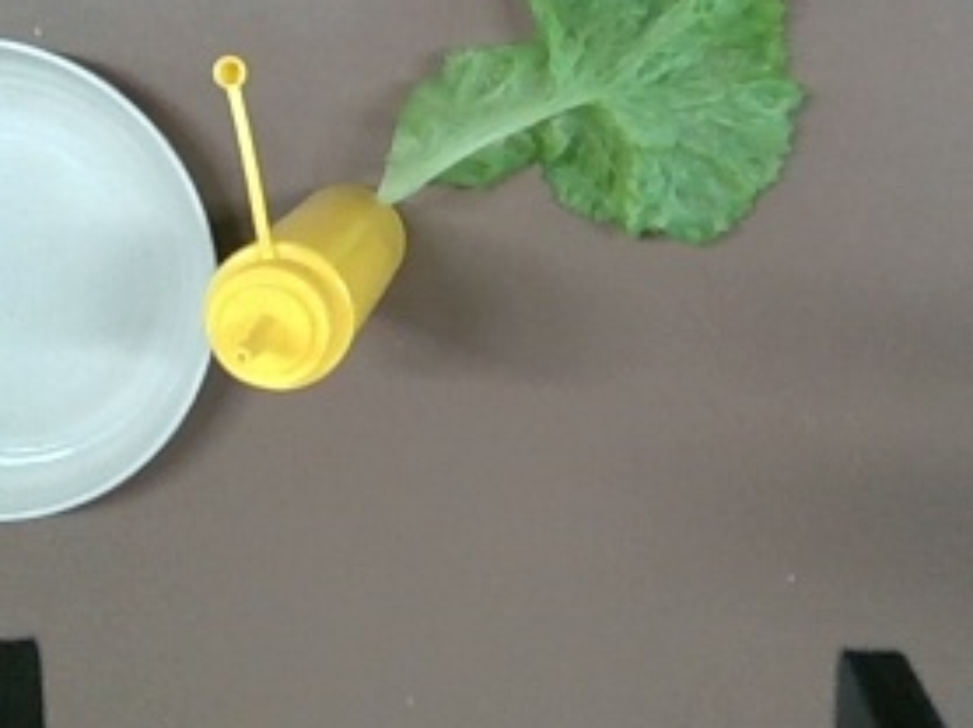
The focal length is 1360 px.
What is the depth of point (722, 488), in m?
0.576
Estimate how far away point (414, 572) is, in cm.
58.4
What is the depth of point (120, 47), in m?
0.554
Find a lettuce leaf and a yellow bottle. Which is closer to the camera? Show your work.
Lettuce leaf: at (652, 96), depth ≈ 53.4 cm
Yellow bottle: at (295, 295), depth ≈ 41.3 cm
Comparison: 41.3 < 53.4
Answer: yellow bottle
